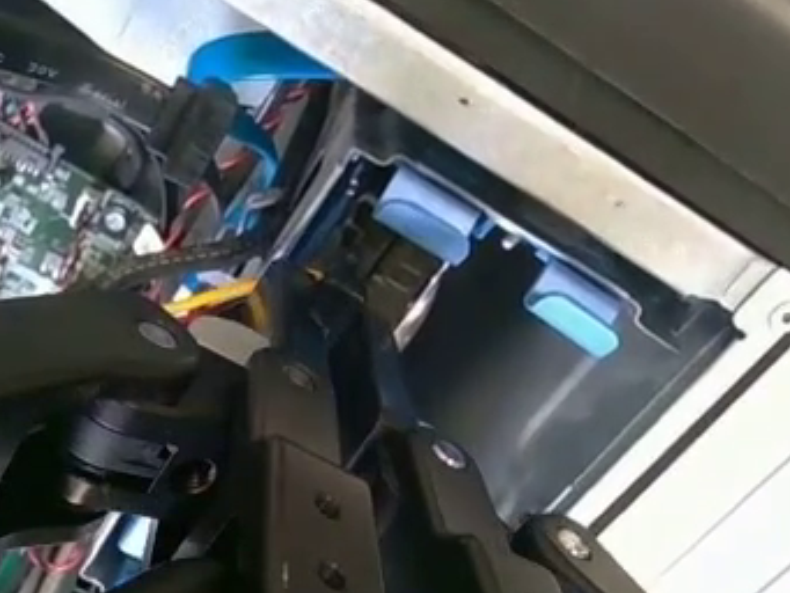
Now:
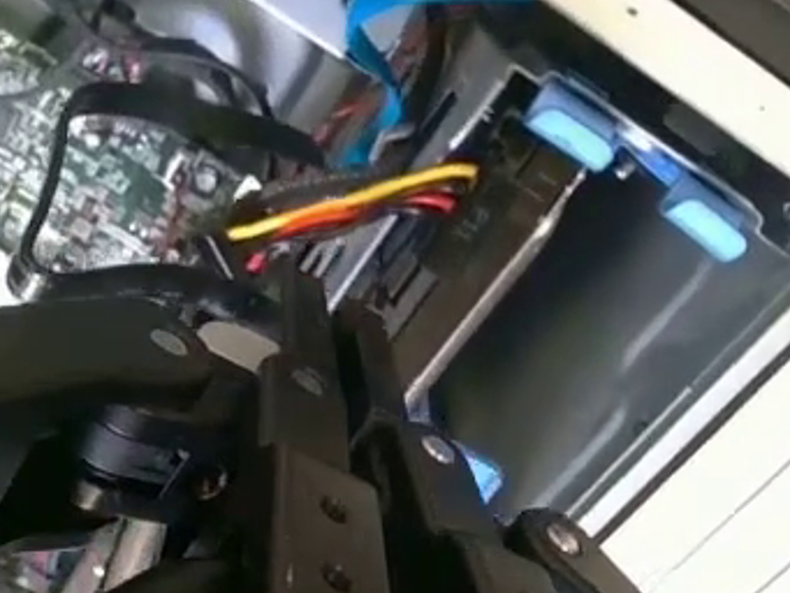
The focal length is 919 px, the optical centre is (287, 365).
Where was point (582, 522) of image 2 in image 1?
out of view
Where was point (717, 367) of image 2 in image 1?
[598, 464]
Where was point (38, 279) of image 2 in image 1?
out of view
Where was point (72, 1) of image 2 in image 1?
out of view
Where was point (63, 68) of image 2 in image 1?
out of view
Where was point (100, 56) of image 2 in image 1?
out of view
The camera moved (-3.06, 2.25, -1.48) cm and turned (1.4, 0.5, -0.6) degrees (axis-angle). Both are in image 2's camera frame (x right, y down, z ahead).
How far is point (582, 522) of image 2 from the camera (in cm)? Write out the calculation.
In image 1: out of view, so can't triangulate
Depth: about 19.6 cm
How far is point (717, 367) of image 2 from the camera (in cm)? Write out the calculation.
In image 1: (598, 464)
Lens distortion: small
Corrected for the turn = (598, 464) rotated by (-1.4, -0.5, 0.6) degrees = (589, 490)
Disparity in x = 589 - 717 = -128 px
Pixels from centre = 589 - 287 = 302 px
Depth = (focal length * move right - pixels from centre * move ahead) / disparity = (919 * (-3.06) - 302 * (-1.48)) / (-128) = (-2812.14 - (-446.96)) / (-128) = -2365.18 / (-128) = 18.5 cm
